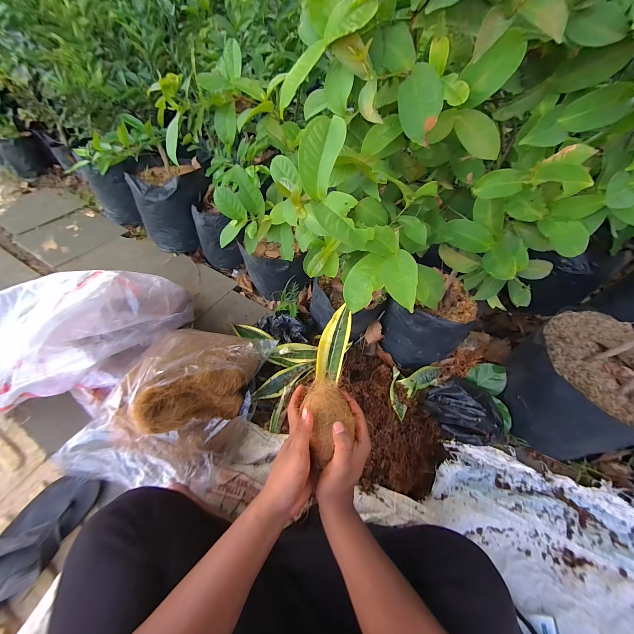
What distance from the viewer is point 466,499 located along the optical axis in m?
0.564

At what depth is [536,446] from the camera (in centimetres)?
61.2

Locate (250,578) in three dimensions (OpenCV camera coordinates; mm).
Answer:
(-77, 301, 307)

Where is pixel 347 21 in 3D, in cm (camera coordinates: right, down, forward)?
(3.0, -29.1, 26.2)

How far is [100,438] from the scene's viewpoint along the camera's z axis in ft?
1.669

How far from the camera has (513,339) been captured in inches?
31.23

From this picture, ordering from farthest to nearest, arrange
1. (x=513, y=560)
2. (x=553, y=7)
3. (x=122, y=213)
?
(x=122, y=213) > (x=513, y=560) > (x=553, y=7)

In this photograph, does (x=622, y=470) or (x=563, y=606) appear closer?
(x=563, y=606)

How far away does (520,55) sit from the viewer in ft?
0.852

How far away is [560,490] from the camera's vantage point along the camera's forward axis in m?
0.586

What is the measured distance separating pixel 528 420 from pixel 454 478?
0.683 ft

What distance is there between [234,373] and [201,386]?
0.240 feet

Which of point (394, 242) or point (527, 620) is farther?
point (527, 620)

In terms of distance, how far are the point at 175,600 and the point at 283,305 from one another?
655 mm

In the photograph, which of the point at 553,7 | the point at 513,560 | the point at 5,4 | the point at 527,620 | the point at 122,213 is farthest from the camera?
the point at 122,213

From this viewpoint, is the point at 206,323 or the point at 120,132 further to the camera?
the point at 206,323

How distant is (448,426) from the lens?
65.3 centimetres

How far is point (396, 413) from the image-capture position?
61.3cm

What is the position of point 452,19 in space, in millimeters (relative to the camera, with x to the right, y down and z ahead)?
(142, -310, 278)

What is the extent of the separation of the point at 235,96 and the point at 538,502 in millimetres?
980

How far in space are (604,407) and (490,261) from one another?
14.05 inches

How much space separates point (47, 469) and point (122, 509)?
1.305ft

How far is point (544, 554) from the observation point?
1.724 ft
